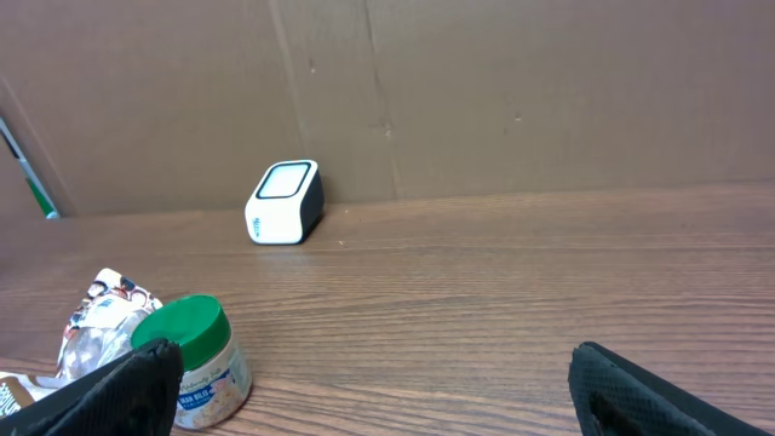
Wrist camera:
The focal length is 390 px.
Input: does the small jar fall within 10 centimetres of gripper tips
Output: no
